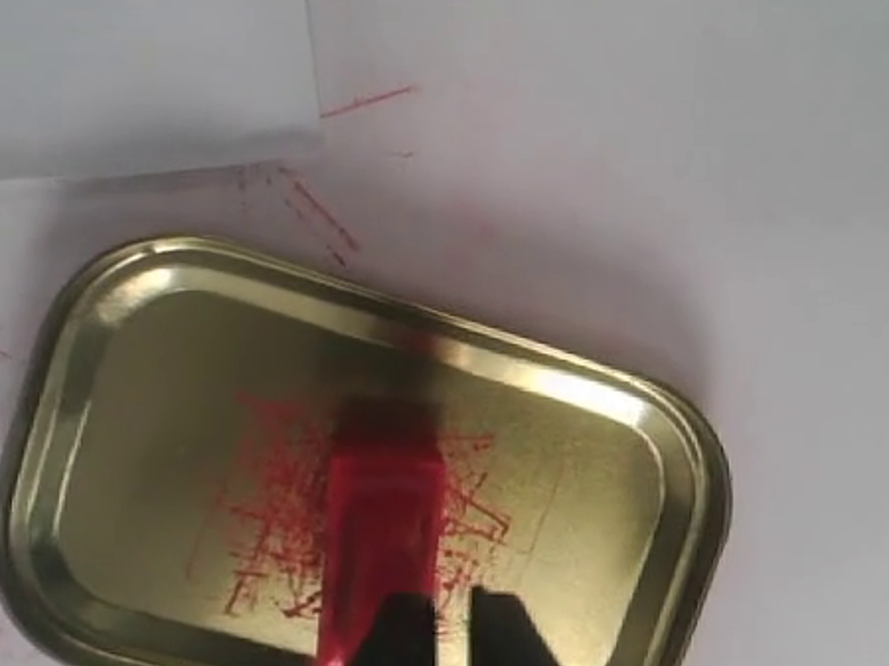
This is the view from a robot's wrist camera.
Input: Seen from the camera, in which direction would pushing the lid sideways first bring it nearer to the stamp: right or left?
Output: Right
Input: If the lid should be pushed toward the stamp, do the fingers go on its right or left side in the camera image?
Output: Left
